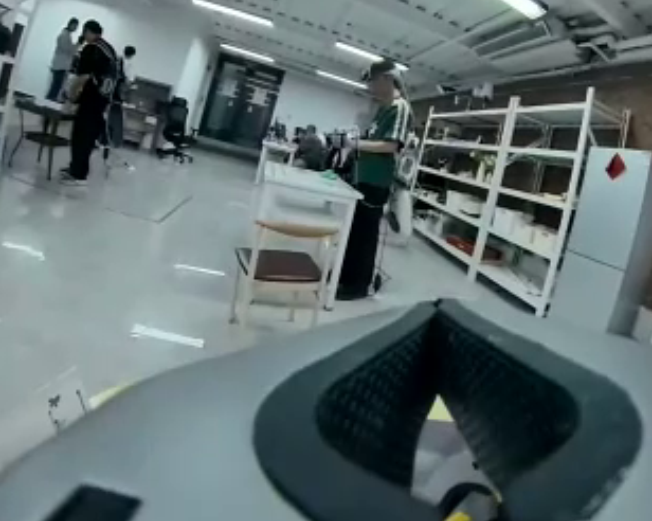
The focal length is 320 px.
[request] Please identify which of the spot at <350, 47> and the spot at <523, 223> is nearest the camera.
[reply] The spot at <523, 223>
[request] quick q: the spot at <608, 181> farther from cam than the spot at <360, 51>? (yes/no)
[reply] No
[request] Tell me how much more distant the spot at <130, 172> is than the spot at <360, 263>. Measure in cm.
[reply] 179 centimeters
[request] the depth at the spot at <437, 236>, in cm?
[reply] 396 centimeters
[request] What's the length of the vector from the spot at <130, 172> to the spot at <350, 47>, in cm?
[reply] 356 centimeters
